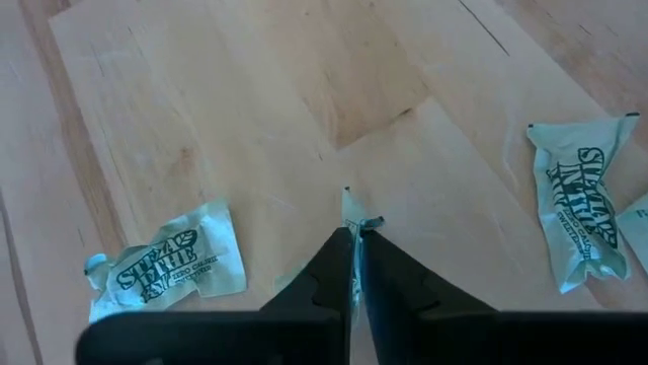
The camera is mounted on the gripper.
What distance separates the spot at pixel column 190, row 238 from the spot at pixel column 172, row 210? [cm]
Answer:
1.8
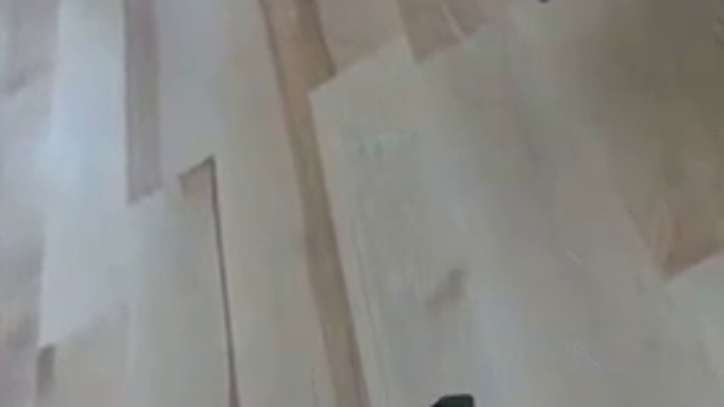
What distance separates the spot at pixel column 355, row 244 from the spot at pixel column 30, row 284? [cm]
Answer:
15.7
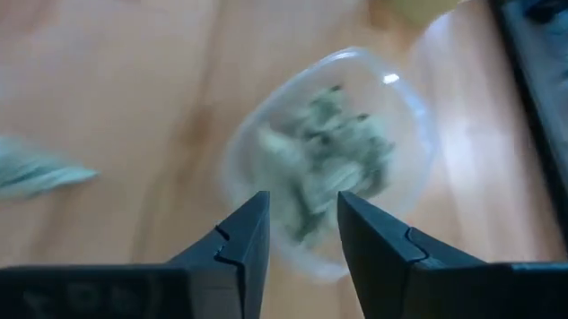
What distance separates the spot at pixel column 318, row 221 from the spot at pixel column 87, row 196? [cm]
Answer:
12.2
